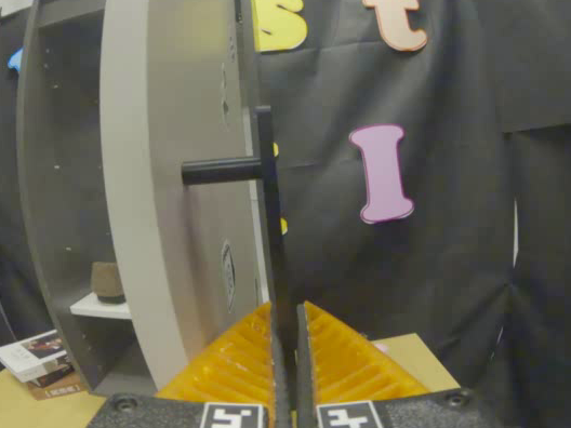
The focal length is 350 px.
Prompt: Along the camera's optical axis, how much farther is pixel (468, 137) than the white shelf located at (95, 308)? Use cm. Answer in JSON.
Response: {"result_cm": 49.0}

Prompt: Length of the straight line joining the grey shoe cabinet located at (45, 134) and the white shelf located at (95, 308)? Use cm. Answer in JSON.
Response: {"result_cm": 34.6}

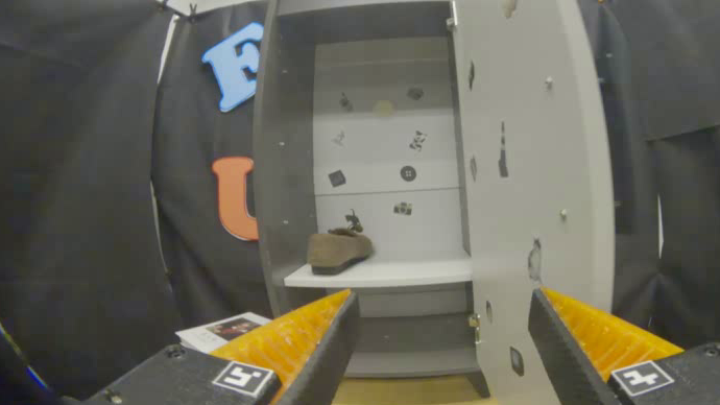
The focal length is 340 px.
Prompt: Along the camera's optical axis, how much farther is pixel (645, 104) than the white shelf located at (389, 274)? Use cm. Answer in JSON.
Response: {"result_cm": 28.3}

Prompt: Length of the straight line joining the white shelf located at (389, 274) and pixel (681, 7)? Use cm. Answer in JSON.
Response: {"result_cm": 129.3}

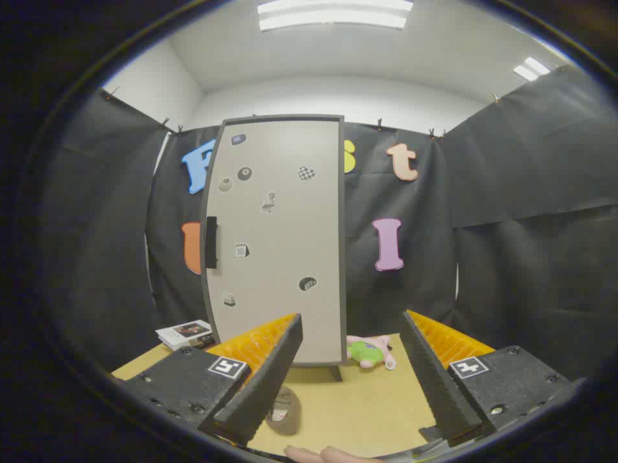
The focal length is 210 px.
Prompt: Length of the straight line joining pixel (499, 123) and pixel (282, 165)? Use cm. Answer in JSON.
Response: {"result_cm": 106.4}

